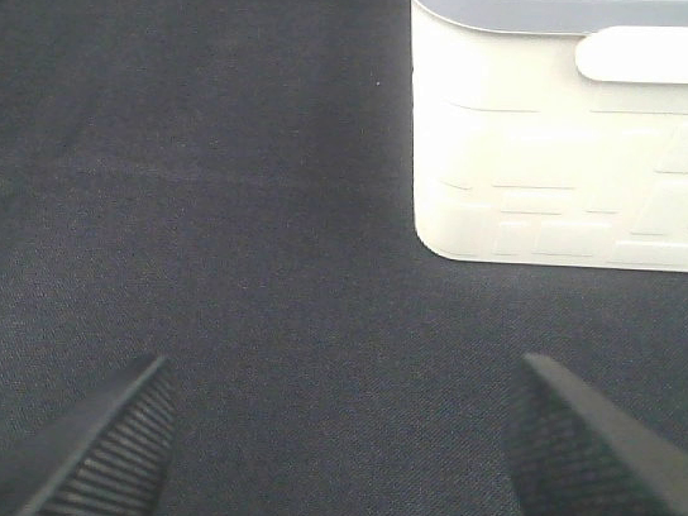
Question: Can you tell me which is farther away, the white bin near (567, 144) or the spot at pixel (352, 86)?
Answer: The spot at pixel (352, 86)

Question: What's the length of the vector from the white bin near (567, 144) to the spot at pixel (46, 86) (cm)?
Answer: Roughly 43.9 centimeters

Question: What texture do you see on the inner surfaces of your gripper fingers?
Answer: They are covered in parallel ridges.

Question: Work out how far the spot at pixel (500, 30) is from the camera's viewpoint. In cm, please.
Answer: Roughly 24.3 centimeters

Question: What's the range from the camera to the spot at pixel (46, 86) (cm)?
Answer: Roughly 53.4 centimeters

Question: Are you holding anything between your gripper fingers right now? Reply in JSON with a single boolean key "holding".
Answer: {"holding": false}

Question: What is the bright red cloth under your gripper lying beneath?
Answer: The cloth under your gripper is dark, nearly black, rather than bright red, and a pale plastic container sits on it.

